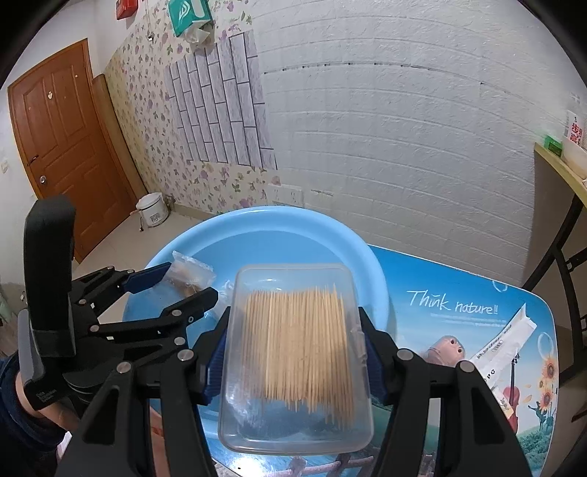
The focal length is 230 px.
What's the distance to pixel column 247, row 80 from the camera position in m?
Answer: 0.637 m
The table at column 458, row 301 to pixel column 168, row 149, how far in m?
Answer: 1.581 m
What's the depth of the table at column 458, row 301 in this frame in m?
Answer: 0.245 m
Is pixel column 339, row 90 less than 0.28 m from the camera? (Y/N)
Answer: N
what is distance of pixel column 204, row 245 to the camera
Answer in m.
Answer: 0.274 m
